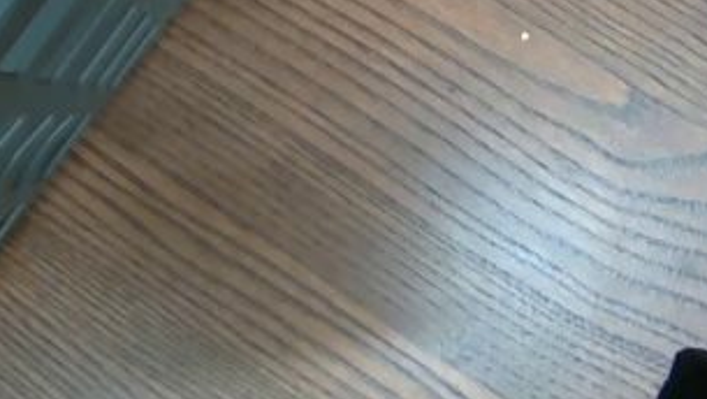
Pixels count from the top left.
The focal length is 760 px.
I want to know how far the spot at pixel (650, 10) is from the camera.
=> 284 mm.
I want to know how far the spot at pixel (587, 346) is from the camera.
=> 290 mm.
I want to know how far the spot at pixel (462, 80) is from the camera.
=> 284 mm.
